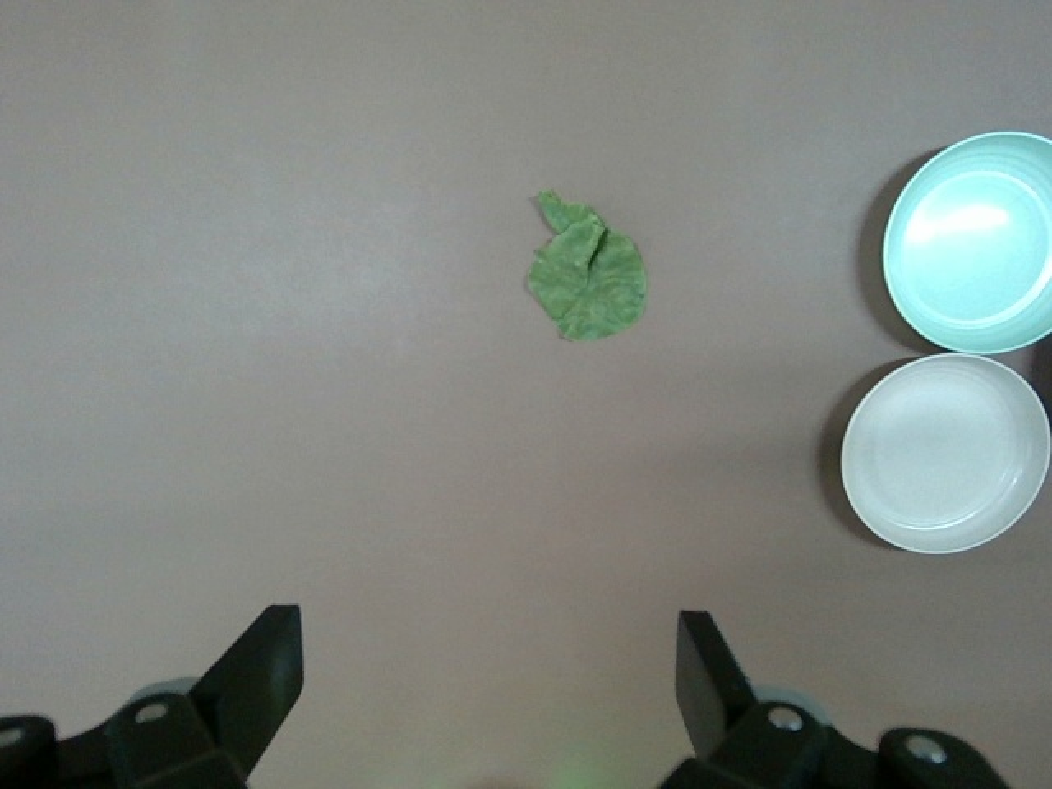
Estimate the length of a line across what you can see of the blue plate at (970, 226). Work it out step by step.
True size ~ 19.0 cm
Edge pixels: (968, 140), (968, 350)
Size in pixels = 350 - 140 = 210 px
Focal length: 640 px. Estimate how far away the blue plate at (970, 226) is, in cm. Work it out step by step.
Depth = focal length * true size / size in pixels = 640 * 19.0 / 210 = 57.9 cm
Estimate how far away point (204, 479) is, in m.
0.653
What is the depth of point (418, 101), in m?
0.592
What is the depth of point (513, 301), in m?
0.619
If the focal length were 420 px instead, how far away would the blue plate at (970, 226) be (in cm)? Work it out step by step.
Depth = focal length * true size / size in pixels = 420 * 19.0 / 210 = 38.0 cm
